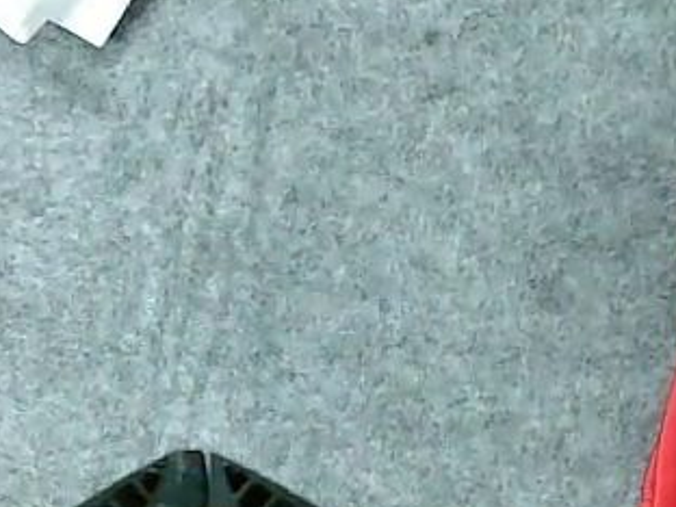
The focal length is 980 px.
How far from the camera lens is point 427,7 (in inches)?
9.92

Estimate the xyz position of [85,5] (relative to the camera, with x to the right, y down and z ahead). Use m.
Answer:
(-0.061, -0.060, 0.239)

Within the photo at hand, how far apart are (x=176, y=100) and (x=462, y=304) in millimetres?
89

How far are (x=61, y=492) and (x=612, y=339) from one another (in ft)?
0.48

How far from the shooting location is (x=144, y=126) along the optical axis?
9.91 inches

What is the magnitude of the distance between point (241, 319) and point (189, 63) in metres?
0.07

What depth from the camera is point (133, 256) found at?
0.25 metres

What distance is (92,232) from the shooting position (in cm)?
25.2

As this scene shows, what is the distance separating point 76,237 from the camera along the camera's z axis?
0.25 metres

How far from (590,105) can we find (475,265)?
47 millimetres

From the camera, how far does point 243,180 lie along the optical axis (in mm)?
251

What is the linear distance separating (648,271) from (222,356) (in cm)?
10.8

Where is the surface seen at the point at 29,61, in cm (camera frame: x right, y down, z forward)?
(-7.9, -4.9, 25.2)

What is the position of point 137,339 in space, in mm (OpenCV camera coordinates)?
(-52, 22, 252)

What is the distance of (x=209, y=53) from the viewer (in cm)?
25.1

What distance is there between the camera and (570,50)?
0.25m

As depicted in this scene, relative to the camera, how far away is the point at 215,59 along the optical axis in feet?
0.82

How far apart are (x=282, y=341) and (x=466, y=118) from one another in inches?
2.84
